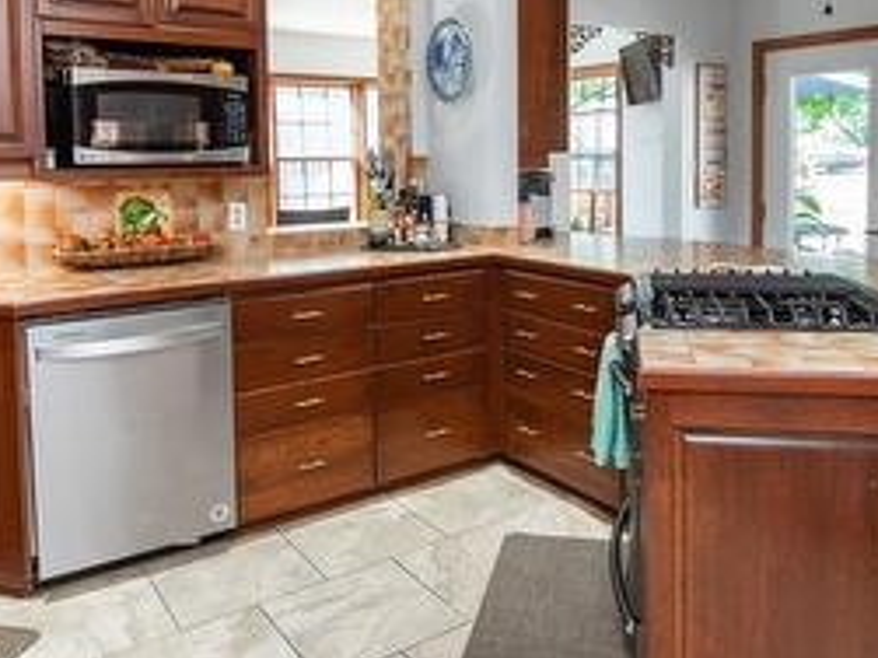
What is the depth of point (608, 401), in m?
2.195
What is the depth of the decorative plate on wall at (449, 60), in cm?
409.4
